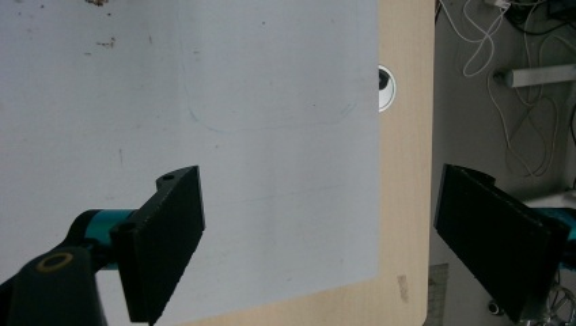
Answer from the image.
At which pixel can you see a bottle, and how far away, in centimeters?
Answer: Bottle not visible.
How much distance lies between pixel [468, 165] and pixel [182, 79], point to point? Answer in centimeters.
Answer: 128.3
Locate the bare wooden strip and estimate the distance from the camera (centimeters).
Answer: [404, 169], 38.6 centimeters
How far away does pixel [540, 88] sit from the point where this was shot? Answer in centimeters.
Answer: 128.0
